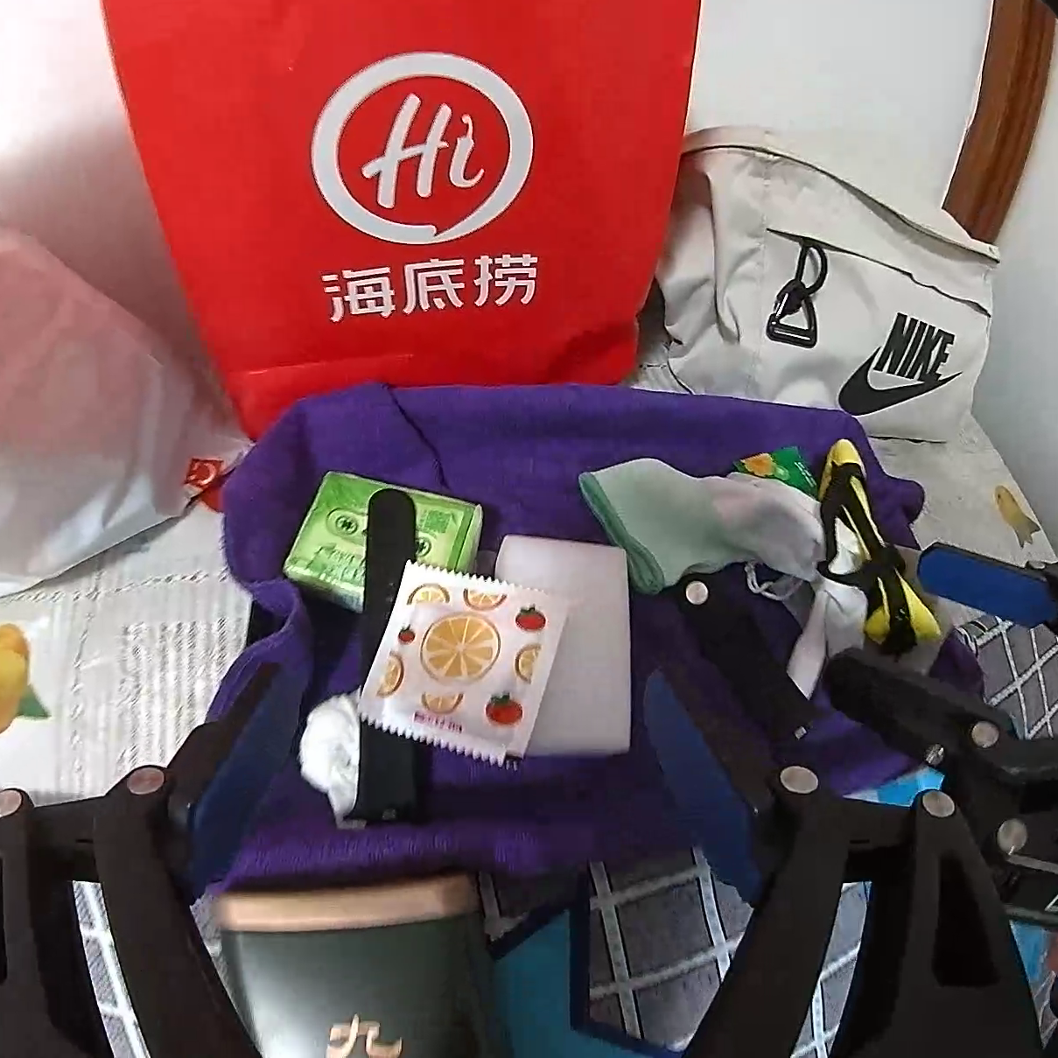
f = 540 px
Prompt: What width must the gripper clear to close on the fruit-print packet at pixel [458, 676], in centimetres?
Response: 6.2 centimetres

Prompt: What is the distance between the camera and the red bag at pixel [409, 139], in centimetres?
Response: 16.4 centimetres

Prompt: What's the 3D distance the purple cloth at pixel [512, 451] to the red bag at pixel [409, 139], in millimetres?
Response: 161 millimetres

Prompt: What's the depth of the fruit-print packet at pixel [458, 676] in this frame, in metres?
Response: 0.181 metres

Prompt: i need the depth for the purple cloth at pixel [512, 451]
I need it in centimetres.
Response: 27.5 centimetres

